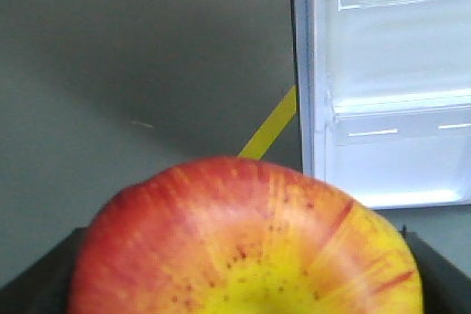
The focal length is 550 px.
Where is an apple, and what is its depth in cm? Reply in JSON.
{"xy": [238, 289], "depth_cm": 9.3}
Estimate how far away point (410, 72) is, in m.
0.82
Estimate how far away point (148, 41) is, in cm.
164.9
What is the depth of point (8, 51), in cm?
169.6
